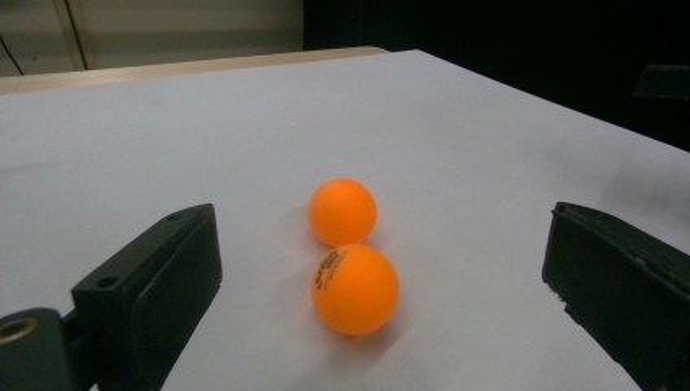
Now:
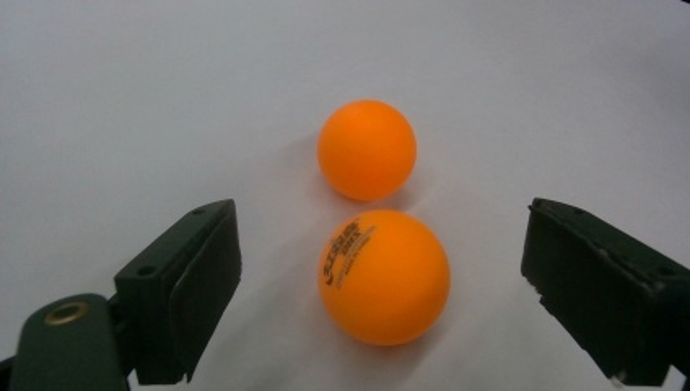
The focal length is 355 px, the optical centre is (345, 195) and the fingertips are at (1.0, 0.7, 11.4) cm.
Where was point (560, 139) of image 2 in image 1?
[490, 209]
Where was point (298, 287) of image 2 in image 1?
[295, 306]
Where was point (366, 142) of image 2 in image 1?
[342, 205]
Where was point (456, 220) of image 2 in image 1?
[410, 263]
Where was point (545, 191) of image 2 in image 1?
[479, 244]
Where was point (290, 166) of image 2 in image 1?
[286, 228]
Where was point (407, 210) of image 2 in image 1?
[372, 248]
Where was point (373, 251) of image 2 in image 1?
[348, 265]
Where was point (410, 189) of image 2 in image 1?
[376, 242]
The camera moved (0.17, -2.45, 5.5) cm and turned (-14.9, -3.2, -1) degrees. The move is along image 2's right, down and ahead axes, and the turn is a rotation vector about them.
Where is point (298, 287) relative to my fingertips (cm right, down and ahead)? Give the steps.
Match in image 1: (295, 306)
Lens distortion: small
Without the rotation = (295, 306) rotated by (14.9, 3.2, 1) degrees = (316, 209)
Disparity in y = 209 - 287 = -78 px
Pixels from centre = 209 - 195 = 14 px
Depth = (focal length * move down - pixels from centre * move ahead) / disparity = (355 * (-2.45) - 14 * 5.5) / (-78) = (-869.75 - 77) / (-78) = -946.75 / (-78) = 12.1 cm
Right of the camera = (x - centre x) * depth / focal length = (298 - 345) * 12.1 / 355 = -1.6 cm
Down from the camera = (y - centre y) * depth / focal length = (287 - 195) * 12.1 / 355 = 3.1 cm
From the fingertips = (right, down, depth) - fingertips = (-1.6, 3.1, 12.1) - (1.0, 0.7, 11.4) = (-2.6, 2.4, 0.7) cm
Between the fingers? no
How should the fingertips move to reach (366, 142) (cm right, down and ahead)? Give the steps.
Match in image 1: (342, 205)
Lens distortion: small
Without the rotation = (342, 205) rotated by (14.9, 3.2, 1) degrees = (363, 111)
Disparity in y = 111 - 142 = -31 px
Pixels from centre = 111 - 195 = -84 px
Depth = (focal length * move down - pixels from centre * move ahead) / disparity = (355 * (-2.45) - (-84) * 5.5) / (-31) = (-869.75 - (-462)) / (-31) = -407.75 / (-31) = 13.2 cm
Right of the camera = (x - centre x) * depth / focal length = (366 - 345) * 13.2 / 355 = 0.8 cm
Down from the camera = (y - centre y) * depth / focal length = (142 - 195) * 13.2 / 355 = -2.0 cm
From the fingertips = (right, down, depth) - fingertips = (0.8, -2.0, 13.2) - (1.0, 0.7, 11.4) = (-0.2, -2.7, 1.8) cm
Between the fingers? no
